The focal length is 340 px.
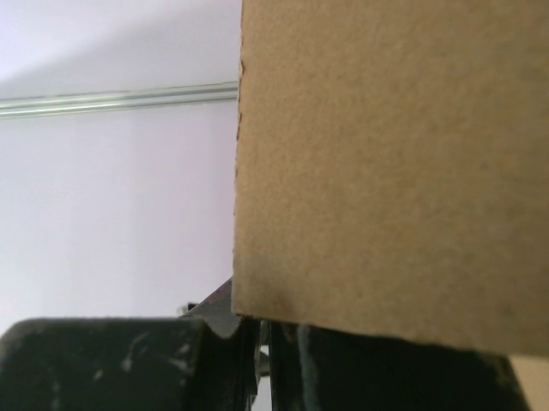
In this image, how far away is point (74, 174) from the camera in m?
0.729

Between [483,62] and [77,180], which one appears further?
[77,180]

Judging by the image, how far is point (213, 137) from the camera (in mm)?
752

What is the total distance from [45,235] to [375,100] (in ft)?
2.711

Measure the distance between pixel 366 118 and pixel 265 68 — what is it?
0.024 m

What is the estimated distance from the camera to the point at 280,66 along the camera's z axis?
65mm

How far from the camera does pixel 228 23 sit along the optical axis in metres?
0.565

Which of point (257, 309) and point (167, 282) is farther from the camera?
point (167, 282)

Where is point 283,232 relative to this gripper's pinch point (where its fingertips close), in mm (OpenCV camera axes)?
(5, -16, -86)

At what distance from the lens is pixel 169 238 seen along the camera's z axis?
716 mm

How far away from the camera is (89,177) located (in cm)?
72.9

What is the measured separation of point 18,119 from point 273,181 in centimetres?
90.6

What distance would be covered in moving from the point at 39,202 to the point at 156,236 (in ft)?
0.867

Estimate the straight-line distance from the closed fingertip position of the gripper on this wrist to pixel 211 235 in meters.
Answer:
0.587

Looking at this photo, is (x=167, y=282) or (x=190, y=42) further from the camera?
(x=167, y=282)

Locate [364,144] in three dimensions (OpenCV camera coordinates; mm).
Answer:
(15, -11, 55)

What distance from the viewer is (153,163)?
0.739 metres

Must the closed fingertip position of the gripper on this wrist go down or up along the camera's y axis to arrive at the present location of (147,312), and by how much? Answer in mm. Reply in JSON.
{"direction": "down", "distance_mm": 195}

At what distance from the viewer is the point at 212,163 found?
0.743m

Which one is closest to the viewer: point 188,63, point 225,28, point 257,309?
point 257,309

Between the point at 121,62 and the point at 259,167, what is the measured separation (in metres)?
0.699

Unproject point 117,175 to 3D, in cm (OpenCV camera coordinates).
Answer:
(-34.4, -7.3, 73.2)

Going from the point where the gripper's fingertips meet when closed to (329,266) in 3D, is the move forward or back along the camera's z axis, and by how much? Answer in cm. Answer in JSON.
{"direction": "back", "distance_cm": 9.2}

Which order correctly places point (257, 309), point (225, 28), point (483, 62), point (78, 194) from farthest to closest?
1. point (78, 194)
2. point (225, 28)
3. point (257, 309)
4. point (483, 62)

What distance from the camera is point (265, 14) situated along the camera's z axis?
6.6 cm

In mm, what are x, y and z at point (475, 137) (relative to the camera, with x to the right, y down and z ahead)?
(28, -10, 47)

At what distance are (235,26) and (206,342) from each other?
0.636 meters
